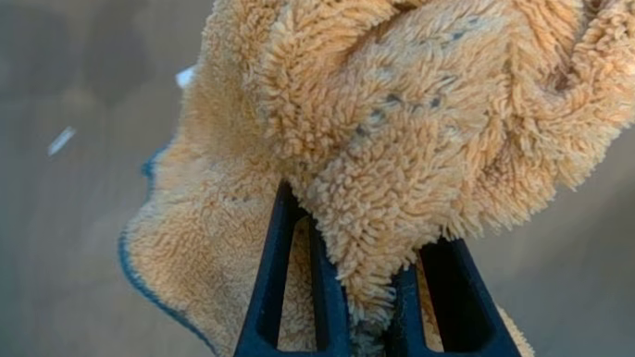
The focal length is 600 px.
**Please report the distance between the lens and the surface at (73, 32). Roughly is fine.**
13 in

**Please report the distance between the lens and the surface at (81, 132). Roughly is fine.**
14 in

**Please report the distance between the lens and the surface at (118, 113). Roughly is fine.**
14 in

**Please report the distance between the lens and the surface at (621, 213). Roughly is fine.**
20 in

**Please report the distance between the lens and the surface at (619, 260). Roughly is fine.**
21 in

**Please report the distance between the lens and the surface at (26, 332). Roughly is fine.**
16 in

